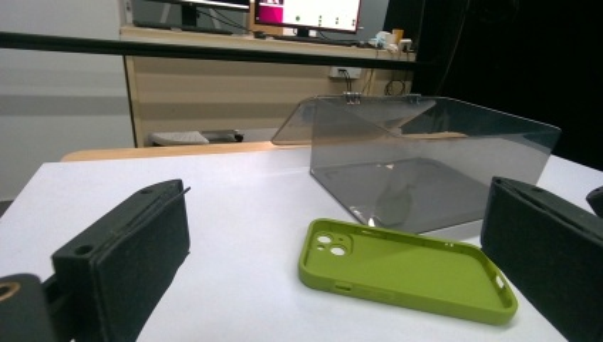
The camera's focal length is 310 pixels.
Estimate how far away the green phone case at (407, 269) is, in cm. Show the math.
Actual size ≈ 15.4 cm
Opposite edges: (304, 249), (510, 290)
Size in the image = √((510 − 304)² + (290 − 249)²) = 210 px
Distance from the camera = focal length × actual size ÷ size in the image = 310 × 15.4 ÷ 210 = 22.7 cm
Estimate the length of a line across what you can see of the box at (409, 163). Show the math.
Actual size ≈ 25.9 cm
Opposite edges: (310, 163), (545, 163)
Size in the image = 545 − 310 = 235 px
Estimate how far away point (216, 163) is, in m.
0.404
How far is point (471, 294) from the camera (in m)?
0.225
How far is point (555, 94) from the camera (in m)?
1.220
